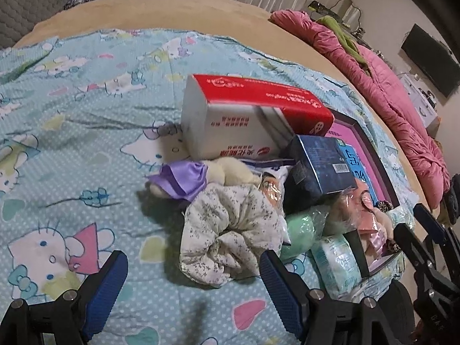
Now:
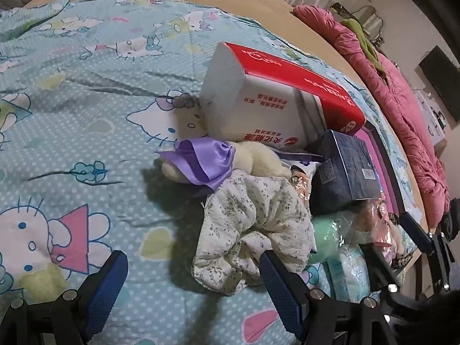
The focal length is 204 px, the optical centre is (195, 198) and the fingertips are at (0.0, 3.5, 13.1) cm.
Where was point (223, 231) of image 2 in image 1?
[201, 232]
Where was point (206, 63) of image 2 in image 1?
[186, 90]
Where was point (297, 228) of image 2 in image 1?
[265, 224]
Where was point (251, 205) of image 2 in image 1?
[223, 210]
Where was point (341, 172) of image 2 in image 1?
[310, 171]
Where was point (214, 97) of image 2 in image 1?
[190, 123]
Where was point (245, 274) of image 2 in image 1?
[227, 267]
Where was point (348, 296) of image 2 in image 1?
[335, 284]
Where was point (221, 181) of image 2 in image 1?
[196, 193]
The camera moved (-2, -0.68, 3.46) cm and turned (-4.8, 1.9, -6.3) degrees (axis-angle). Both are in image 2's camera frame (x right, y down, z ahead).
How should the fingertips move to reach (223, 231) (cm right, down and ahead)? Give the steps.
Match in image 1: (201, 232)
Lens distortion: small
Without the rotation = (201, 232) rotated by (4.8, -1.9, 6.3) degrees = (191, 215)
Disparity in x = 191 - 223 = -32 px
Pixels from centre = 191 - 195 = -4 px
Depth = (focal length × move right - pixels from centre × move ahead) / disparity = (204 × (-2) - (-4) × 3.46) / (-32) = (-408 - (-13.84)) / (-32) = -394.16 / (-32) = 12.3 cm
Right of the camera = (x - centre x) × depth / focal length = (223 - 195) × 12.3 / 204 = 1.7 cm
Down from the camera = (y - centre y) × depth / focal length = (231 - 198) × 12.3 / 204 = 2.0 cm
Offset = (right, down, depth) - fingertips = (1.7, 2.0, 12.3) - (0.0, 3.5, 13.1) = (1.7, -1.5, -0.8) cm
Between the fingers? maybe
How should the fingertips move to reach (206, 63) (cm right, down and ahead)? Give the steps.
Match in image 1: (186, 90)
Lens distortion: too large to triangulate
Estimated depth ≈ 24.1 cm
Right of the camera ≈ 1.6 cm
Down from the camera ≈ -19.1 cm
Offset = (right, down, depth) - fingertips = (1.6, -19.1, 24.1) - (0.0, 3.5, 13.1) = (1.6, -22.6, 11.0) cm
Between the fingers? no
